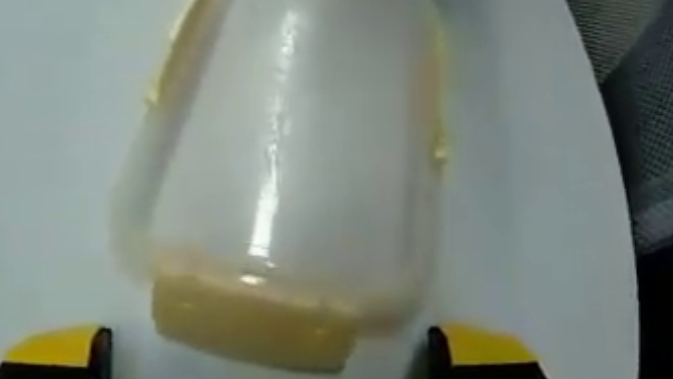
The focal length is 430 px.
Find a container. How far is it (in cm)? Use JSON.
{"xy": [276, 205], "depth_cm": 15.0}
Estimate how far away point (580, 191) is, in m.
0.159
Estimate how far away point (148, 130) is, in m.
0.162
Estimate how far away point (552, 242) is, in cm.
14.7
